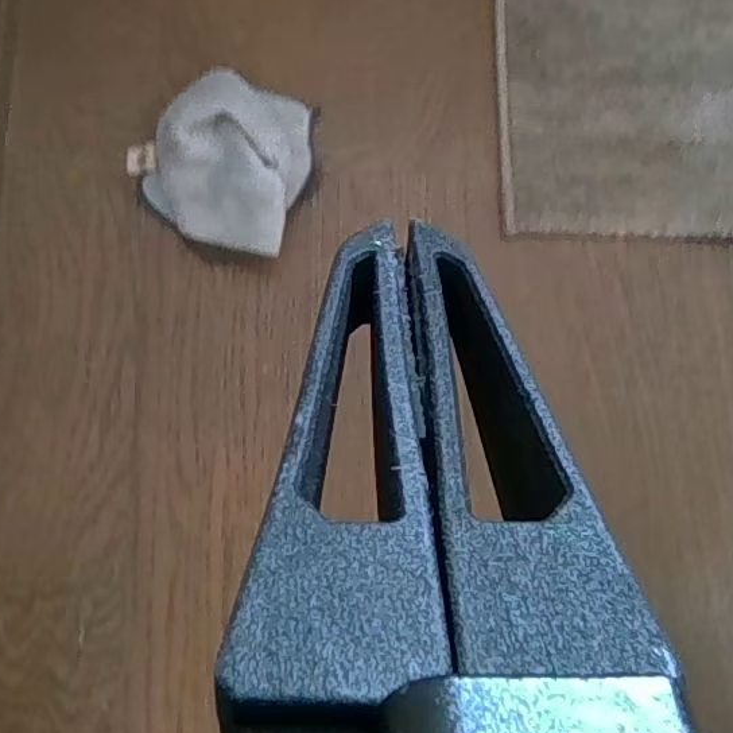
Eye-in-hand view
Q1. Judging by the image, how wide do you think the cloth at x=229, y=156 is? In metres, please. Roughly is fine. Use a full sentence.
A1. The width of the cloth at x=229, y=156 is 0.12 metres.

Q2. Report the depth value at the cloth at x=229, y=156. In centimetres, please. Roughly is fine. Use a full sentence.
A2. The estimated depth of the cloth at x=229, y=156 from the camera is 65 centimetres.

